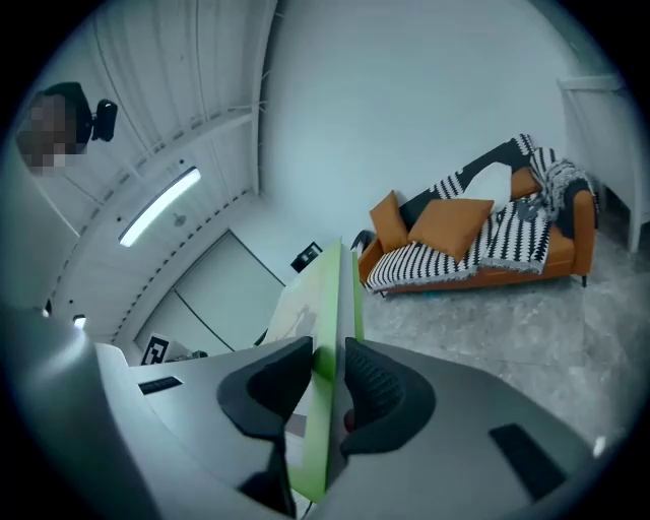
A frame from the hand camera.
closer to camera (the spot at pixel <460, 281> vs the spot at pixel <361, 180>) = the spot at pixel <460, 281>
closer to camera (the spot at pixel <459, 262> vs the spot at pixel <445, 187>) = the spot at pixel <459, 262>
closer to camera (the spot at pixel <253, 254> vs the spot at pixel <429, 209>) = the spot at pixel <429, 209>
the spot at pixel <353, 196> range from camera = 1.882 metres
